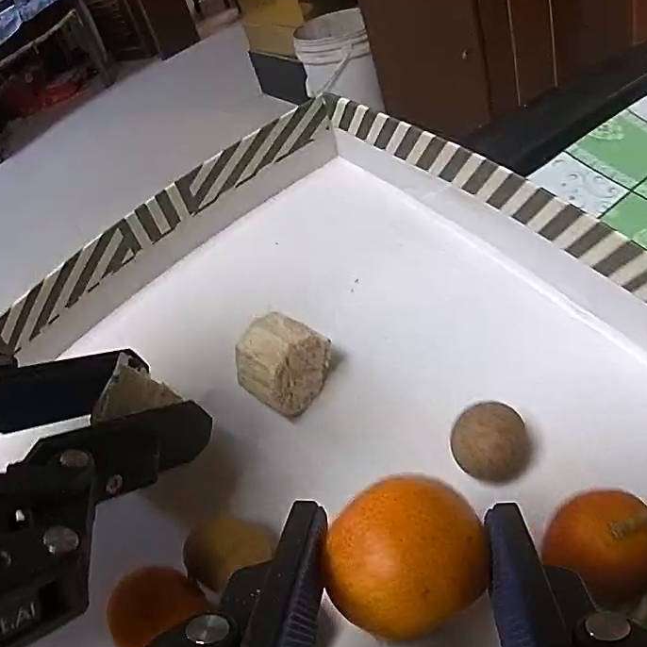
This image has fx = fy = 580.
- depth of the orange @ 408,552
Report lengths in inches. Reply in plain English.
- The orange @ 408,552 is at a depth of 4.0 in.
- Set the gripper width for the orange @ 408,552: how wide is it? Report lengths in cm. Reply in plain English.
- The span of the orange @ 408,552 from edge to edge is 3.2 cm.
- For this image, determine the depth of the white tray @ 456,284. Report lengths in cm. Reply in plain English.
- The white tray @ 456,284 is at a depth of 21.1 cm.
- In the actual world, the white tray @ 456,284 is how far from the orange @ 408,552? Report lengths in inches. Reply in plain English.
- Measured in 3D, the distance from the white tray @ 456,284 to the orange @ 408,552 is 5.1 in.
